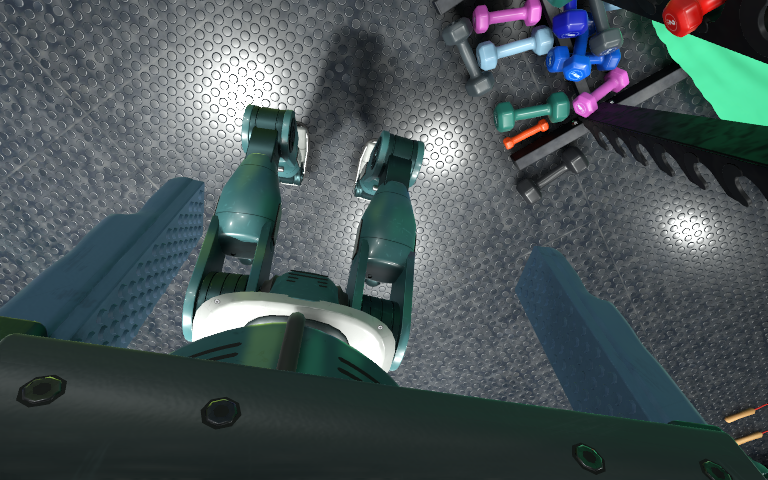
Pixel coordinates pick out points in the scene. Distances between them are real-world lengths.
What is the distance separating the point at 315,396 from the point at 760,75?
1.614 m

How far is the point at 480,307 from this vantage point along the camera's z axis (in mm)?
1746

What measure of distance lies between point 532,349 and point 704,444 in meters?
1.930

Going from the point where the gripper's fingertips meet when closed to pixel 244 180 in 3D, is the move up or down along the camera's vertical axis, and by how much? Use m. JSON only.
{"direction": "up", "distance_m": 0.108}

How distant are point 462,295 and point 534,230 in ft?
1.193

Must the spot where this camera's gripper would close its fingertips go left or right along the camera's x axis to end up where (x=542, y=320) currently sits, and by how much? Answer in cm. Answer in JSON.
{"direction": "right", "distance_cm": 5.4}

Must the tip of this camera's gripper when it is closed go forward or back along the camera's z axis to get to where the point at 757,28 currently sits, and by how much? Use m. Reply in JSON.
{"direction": "forward", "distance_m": 0.355}

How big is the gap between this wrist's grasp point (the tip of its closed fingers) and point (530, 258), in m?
0.056

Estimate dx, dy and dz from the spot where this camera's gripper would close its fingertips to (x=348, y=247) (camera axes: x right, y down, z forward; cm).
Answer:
(-12.3, 2.7, 144.3)

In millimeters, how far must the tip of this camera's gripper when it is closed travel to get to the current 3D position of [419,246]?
1458

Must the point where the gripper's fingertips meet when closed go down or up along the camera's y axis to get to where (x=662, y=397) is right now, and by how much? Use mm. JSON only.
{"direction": "down", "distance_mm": 34}

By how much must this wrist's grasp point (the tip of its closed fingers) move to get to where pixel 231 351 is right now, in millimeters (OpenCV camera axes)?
(-122, 93, 218)

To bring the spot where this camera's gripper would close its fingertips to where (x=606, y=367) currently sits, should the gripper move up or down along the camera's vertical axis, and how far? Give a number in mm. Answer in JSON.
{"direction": "down", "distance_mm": 31}

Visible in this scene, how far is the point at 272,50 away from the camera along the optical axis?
1272mm

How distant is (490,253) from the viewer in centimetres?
162.9

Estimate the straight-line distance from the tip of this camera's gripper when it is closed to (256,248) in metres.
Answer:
0.637

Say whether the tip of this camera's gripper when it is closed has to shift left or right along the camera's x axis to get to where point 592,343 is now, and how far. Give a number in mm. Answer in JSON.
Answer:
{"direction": "right", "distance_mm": 58}

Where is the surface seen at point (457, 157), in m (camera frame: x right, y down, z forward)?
(0.238, -0.267, 1.445)

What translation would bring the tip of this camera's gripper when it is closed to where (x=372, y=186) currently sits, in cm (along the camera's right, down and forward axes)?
(-2.5, -13.4, 96.5)

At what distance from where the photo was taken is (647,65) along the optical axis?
1324 millimetres
